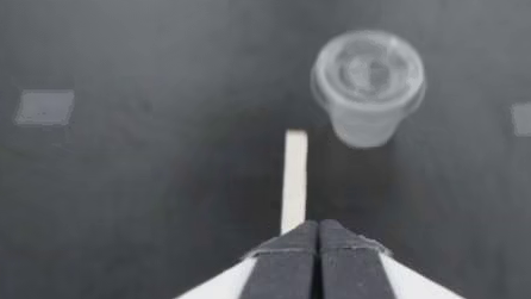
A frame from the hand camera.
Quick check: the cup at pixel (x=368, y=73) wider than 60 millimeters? no
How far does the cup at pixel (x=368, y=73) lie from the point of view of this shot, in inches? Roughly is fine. 12 inches
